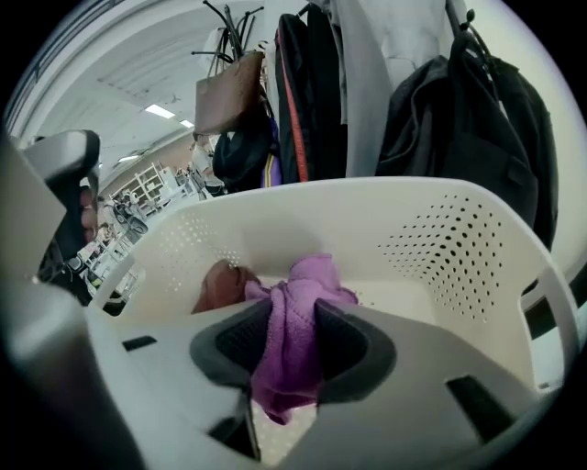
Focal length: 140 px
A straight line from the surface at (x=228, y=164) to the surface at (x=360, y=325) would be 615 mm long.
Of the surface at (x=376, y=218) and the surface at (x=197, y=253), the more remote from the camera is the surface at (x=197, y=253).
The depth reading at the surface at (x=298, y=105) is 287 mm.
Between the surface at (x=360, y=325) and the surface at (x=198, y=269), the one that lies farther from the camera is the surface at (x=198, y=269).
